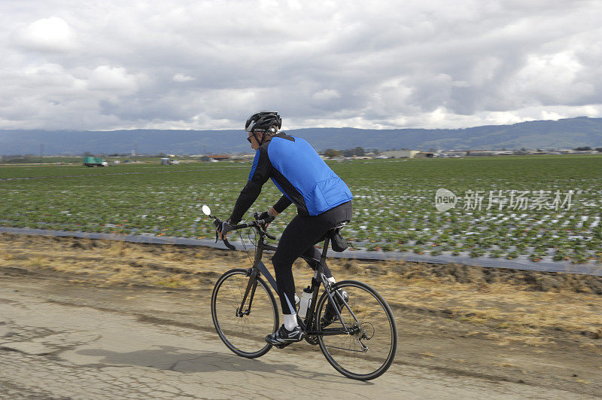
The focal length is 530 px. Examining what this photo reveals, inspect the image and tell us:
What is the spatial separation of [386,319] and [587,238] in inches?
332

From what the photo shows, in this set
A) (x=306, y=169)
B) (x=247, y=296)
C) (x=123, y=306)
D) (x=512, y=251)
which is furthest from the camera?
(x=512, y=251)

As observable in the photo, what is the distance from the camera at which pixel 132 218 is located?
15719 millimetres

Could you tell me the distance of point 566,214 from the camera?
15273mm

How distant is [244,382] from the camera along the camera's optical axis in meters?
4.40

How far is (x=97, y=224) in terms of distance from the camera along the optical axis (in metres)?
14.5

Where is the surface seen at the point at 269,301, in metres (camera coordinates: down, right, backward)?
(0.96, -0.30, -4.98)

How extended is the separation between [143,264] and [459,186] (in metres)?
24.4

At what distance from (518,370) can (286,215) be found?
1218 centimetres

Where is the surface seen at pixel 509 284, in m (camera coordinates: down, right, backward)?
(1.21, 2.98, -7.57)

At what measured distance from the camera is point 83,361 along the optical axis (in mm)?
4789

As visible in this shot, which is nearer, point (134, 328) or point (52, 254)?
point (134, 328)

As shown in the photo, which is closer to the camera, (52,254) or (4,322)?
(4,322)

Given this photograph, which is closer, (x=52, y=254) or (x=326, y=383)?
(x=326, y=383)

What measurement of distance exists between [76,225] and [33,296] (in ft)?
24.1

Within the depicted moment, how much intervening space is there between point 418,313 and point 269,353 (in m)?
2.02

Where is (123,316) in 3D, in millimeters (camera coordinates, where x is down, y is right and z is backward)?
(1403, -2145, -6402)

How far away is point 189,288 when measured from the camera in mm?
7871

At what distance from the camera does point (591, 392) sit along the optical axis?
13.4 feet

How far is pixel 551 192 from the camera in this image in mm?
24188

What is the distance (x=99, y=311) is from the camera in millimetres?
6605

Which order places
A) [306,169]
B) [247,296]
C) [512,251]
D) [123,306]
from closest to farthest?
[306,169], [247,296], [123,306], [512,251]

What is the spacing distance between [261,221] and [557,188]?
25.9m
